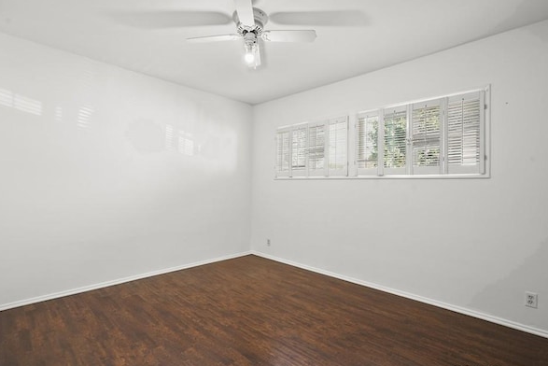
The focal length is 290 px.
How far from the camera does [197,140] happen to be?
14.9 ft

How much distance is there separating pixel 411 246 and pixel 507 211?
3.23ft

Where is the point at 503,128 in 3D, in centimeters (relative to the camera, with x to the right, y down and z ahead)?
(219, -52, 277)

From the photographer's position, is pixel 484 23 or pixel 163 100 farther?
pixel 163 100

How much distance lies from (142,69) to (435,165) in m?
3.79

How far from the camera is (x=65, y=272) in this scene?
128 inches

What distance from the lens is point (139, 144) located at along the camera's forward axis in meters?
3.87

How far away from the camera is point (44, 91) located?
3.07m

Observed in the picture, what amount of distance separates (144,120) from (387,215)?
3437mm

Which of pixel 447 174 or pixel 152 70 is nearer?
pixel 447 174

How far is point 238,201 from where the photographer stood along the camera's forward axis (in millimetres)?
5132

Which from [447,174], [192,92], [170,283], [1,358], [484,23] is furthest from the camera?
[192,92]

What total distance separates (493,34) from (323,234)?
2980 millimetres

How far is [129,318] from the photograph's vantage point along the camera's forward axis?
8.95 feet

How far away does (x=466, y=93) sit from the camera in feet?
9.83

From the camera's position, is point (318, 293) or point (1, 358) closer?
point (1, 358)

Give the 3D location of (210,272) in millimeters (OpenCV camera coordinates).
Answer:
(-925, 1296, 4176)

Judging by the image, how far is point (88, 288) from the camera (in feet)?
11.2

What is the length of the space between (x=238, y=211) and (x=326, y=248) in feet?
5.70

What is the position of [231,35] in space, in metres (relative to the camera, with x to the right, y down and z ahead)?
(-0.38, -1.29, 2.50)

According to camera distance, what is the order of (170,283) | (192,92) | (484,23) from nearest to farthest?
(484,23) < (170,283) < (192,92)

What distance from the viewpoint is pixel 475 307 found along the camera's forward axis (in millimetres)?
2888

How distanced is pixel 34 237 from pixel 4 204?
1.42ft
